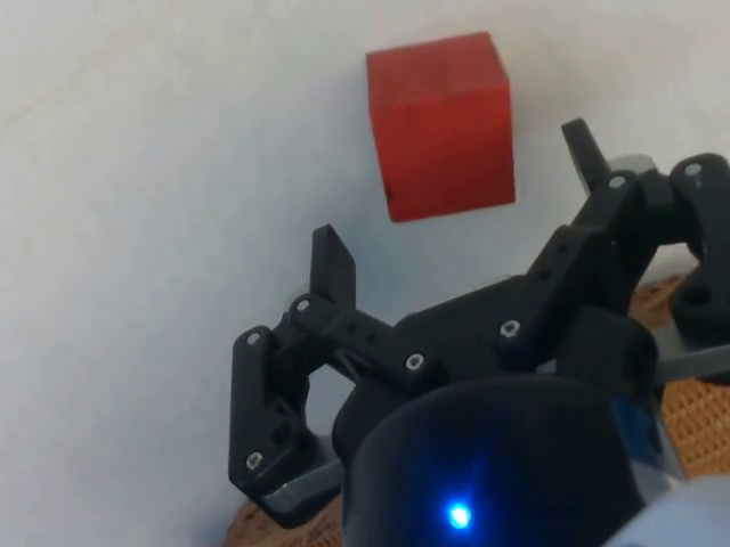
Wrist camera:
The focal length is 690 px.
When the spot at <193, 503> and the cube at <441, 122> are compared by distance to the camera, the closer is the cube at <441, 122>.
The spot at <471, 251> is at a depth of 34.0 centimetres.
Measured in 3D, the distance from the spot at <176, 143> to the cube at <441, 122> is 12.5 centimetres.
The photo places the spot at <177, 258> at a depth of 33.9 centimetres.
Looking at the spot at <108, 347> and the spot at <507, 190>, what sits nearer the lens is the spot at <507, 190>.
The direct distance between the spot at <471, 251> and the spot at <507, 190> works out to 8.5 centimetres.
